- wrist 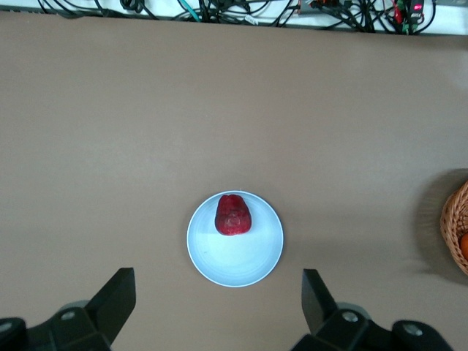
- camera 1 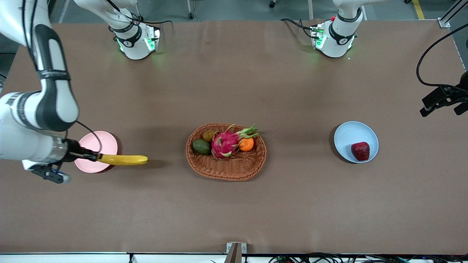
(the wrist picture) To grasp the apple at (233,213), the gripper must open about 6 cm.
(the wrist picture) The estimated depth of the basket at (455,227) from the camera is 56 cm.
